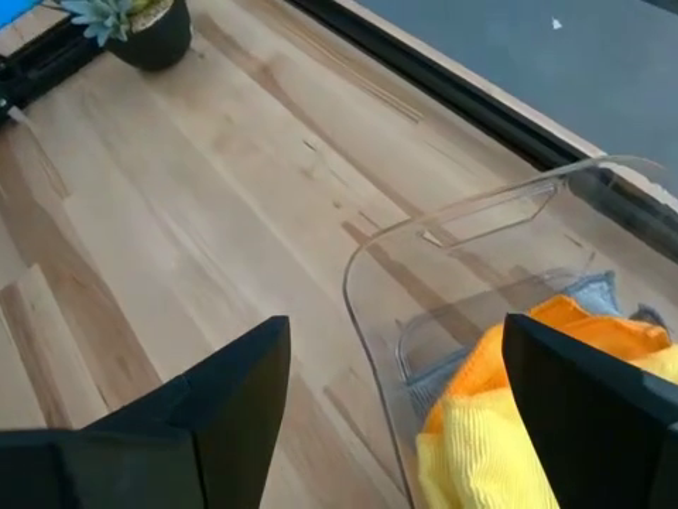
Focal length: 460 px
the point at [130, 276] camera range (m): 0.396
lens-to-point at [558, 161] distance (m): 0.344
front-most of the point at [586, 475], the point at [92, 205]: point at [586, 475]
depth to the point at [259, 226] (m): 0.388
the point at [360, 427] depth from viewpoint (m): 0.296
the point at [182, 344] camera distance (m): 0.354
